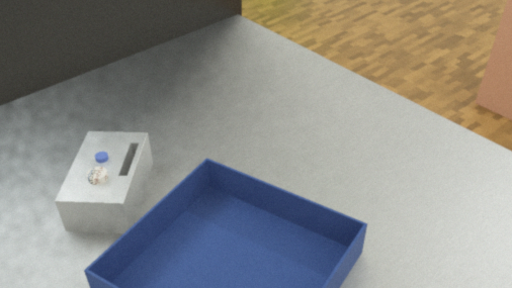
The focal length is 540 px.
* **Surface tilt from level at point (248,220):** 0 degrees
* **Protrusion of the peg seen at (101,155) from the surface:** 0.007 metres
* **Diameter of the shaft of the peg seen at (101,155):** 0.020 metres
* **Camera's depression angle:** 38 degrees
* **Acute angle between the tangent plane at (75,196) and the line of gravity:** 88 degrees
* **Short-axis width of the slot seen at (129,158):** 0.014 metres
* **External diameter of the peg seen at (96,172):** 0.030 metres
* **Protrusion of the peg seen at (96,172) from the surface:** 0.011 metres
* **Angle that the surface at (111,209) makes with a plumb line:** 0 degrees
